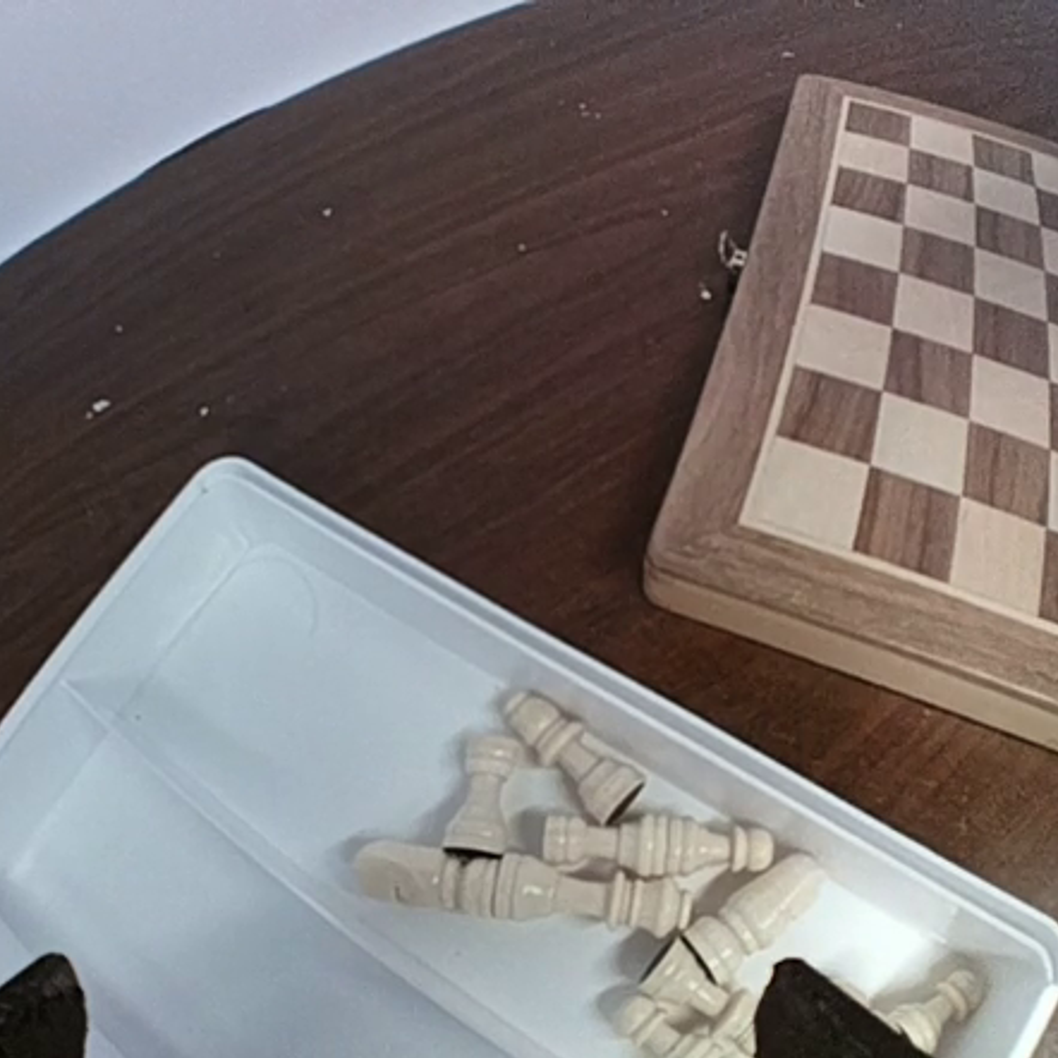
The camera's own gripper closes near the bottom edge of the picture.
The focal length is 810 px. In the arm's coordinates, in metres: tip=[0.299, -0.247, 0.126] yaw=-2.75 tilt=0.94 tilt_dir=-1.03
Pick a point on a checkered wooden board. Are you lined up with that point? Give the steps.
Checkered wooden board: pixel (953, 444)
Spot straight below the gripper: (508, 1008)
Offset right in the image ≈ 0.147 m
Offset up in the image ≈ 0.142 m
Image right, in the arm's axes = (cos(yaw), sin(yaw)) = (cos(-2.75), sin(-2.75)) = (-0.924, -0.382)
Image up, in the arm's axes = (-sin(yaw), cos(yaw)) = (0.382, -0.924)
Move = offset right × image right + offset up × image up = 0.147 × (-0.924, -0.382) + 0.142 × (0.382, -0.924) = (-0.082, -0.187) m
Goal = tip + move = (0.299, -0.247) + (-0.082, -0.187) = (0.217, -0.434) m
Distance to move = √((-0.082)² + (-0.187)²) = 0.204 m
Lined up (within 0.02 m)? 0.204 ≥ 0.02, so no
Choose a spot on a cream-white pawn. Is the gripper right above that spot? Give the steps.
Cream-white pawn: pixel (513, 886)
Spot straight below the gripper: (508, 1008)
Offset right in the image ≈ 0.003 m
Offset up in the image ≈ 0.030 m
Image right, in the arm's axes = (cos(yaw), sin(yaw)) = (cos(-2.75), sin(-2.75)) = (-0.924, -0.382)
Image up, in the arm's axes = (-sin(yaw), cos(yaw)) = (0.382, -0.924)
Move = offset right × image right + offset up × image up = 0.003 × (-0.924, -0.382) + 0.030 × (0.382, -0.924) = (0.009, -0.029) m
Goal = tip + move = (0.299, -0.247) + (0.009, -0.029) = (0.308, -0.276) m
Distance to move = √(0.009² + (-0.029)²) = 0.030 m
Lined up (within 0.02 m)? 0.030 ≥ 0.02, so no
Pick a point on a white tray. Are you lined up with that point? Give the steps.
White tray: pixel (257, 707)
Spot straight below the gripper: (508, 1008)
Offset right in the image ≈ -0.074 m
Offset up in the image ≈ 0.088 m
Image right, in the arm's axes = (cos(yaw), sin(yaw)) = (cos(-2.75), sin(-2.75)) = (-0.924, -0.382)
Image up, in the arm's axes = (-sin(yaw), cos(yaw)) = (0.382, -0.924)
Move = offset right × image right + offset up × image up = -0.074 × (-0.924, -0.382) + 0.088 × (0.382, -0.924) = (0.102, -0.053) m
Goal = tip + move = (0.299, -0.247) + (0.102, -0.053) = (0.401, -0.300) m
Distance to move = √(0.102² + (-0.053)²) = 0.115 m
Lined up (within 0.02 m)? 0.115 ≥ 0.02, so no
